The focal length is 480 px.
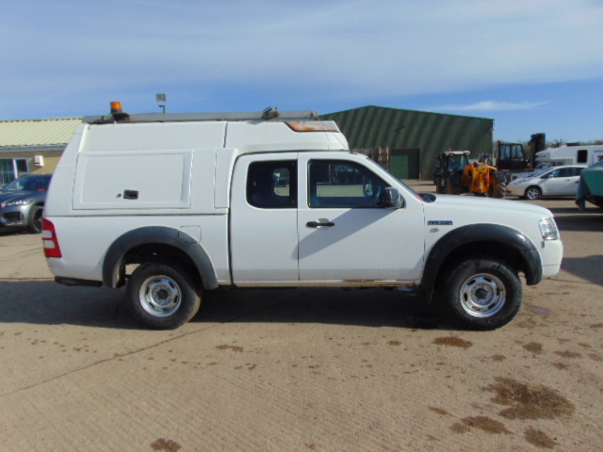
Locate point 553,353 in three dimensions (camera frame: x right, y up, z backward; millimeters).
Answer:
(2271, -1148, -4348)

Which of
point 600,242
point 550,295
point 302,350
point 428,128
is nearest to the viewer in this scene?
point 302,350

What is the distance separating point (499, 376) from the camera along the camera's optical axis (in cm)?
392

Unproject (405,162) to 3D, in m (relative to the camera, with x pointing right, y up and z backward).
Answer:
(9.54, 5.83, -44.22)

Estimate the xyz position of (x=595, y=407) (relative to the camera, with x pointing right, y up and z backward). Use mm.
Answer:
(2069, -1277, -3398)

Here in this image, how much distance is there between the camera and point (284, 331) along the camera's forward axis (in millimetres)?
5133

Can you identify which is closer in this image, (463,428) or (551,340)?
(463,428)

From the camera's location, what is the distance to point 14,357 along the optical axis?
15.1 ft

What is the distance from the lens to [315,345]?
15.4ft

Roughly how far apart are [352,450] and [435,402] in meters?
0.87

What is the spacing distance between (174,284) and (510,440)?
350 cm

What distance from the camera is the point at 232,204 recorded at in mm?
4926

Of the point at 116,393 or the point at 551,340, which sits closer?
the point at 116,393

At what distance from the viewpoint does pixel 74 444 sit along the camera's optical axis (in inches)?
123

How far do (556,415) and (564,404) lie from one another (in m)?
0.19

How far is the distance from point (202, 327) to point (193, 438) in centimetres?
224

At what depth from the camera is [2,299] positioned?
667cm

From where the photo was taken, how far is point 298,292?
675 cm

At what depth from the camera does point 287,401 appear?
3.62 m

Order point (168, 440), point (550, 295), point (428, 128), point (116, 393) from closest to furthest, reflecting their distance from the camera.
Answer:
point (168, 440) → point (116, 393) → point (550, 295) → point (428, 128)

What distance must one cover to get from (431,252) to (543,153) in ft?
96.6

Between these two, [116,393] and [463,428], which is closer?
[463,428]

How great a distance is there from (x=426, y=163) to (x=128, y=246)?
40953mm
